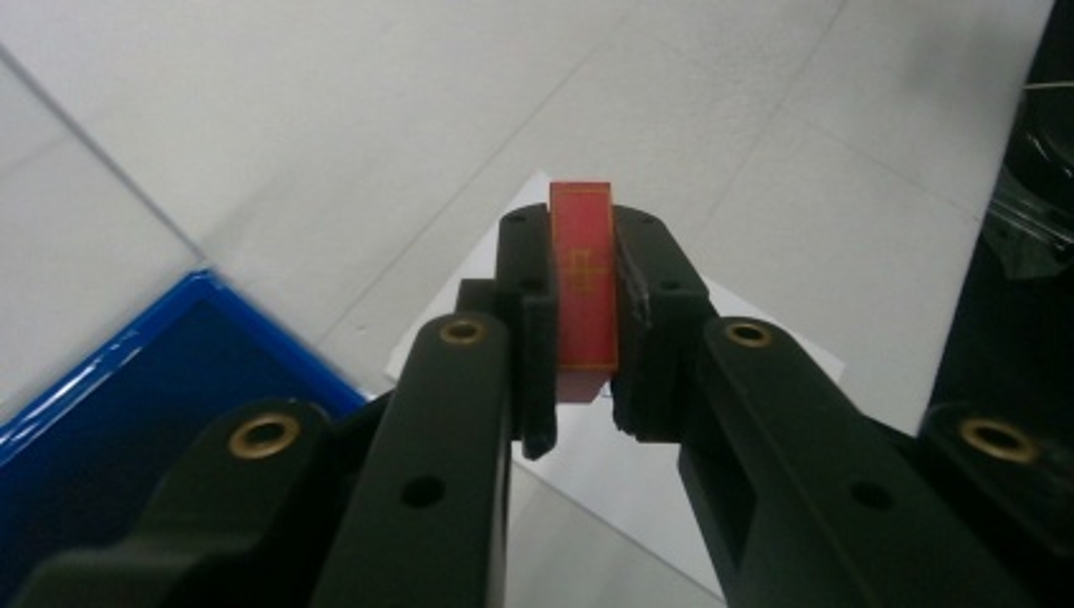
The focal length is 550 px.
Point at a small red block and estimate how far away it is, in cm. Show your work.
Location: (583, 292)
Edge pixels: (580, 182), (588, 400)
Span in the image = √((588 − 580)² + (400 − 182)²) = 218 px
Real span ≈ 4.4 cm
Depth = focal length × real span / span in the image = 550 × 4.4 / 218 = 11.1 cm
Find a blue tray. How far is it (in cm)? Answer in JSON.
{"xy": [115, 419], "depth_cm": 16.2}
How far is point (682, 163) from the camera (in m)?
0.247
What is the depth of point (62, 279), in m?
0.192
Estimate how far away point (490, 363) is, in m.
0.073
